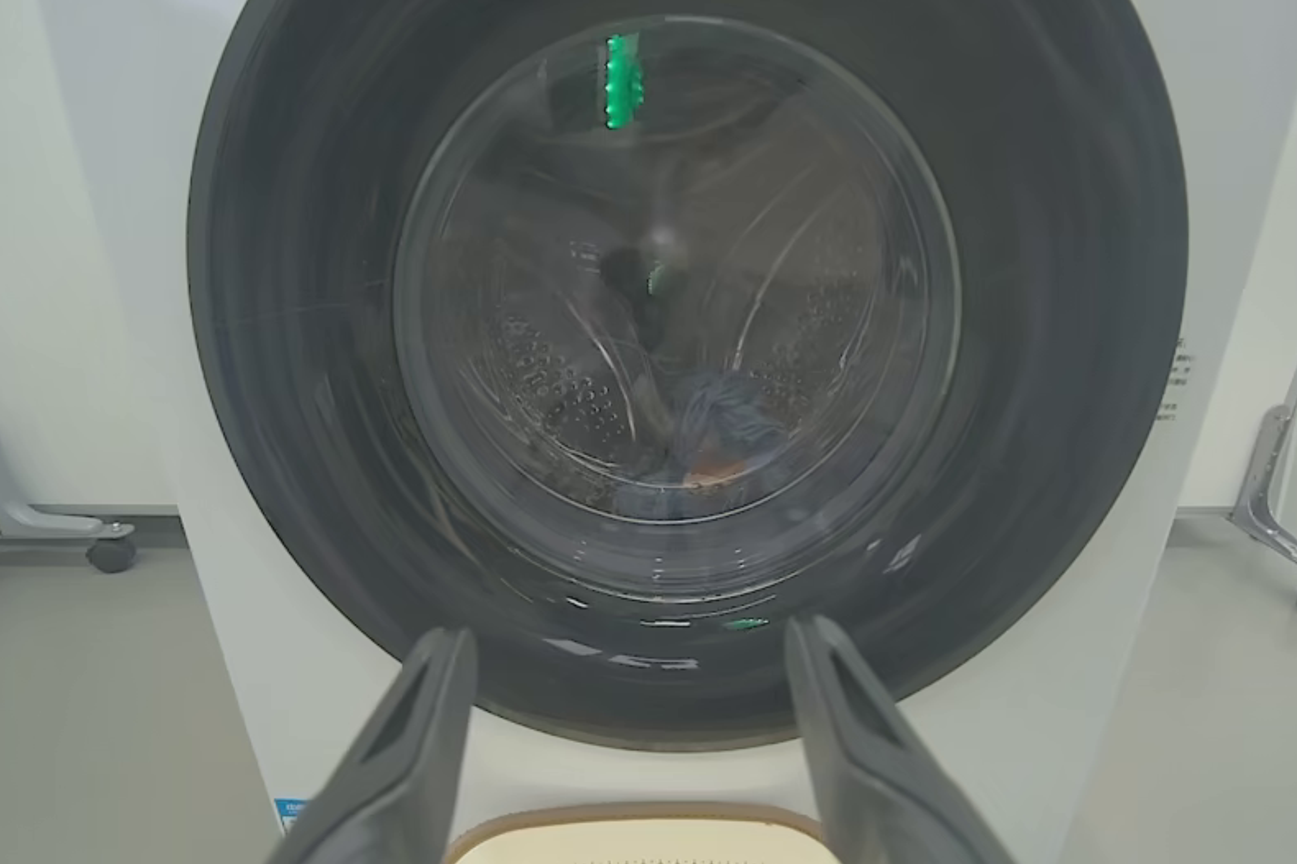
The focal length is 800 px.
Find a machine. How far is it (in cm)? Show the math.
Pixel: (682, 243)
Opposite edges: (153, 398), (1202, 398)
Apparent span = 1202 − 153 = 1049 px
Physical span ≈ 58.2 cm
Distance = focal length × physical span / apparent span = 800 × 58.2 / 1049 = 44.4 cm
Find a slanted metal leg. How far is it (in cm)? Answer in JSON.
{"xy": [1250, 514], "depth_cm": 113.3}
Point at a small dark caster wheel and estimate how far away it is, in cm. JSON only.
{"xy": [112, 551], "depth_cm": 105.3}
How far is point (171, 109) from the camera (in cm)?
38.2
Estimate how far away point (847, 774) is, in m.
0.087
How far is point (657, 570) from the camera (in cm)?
49.7
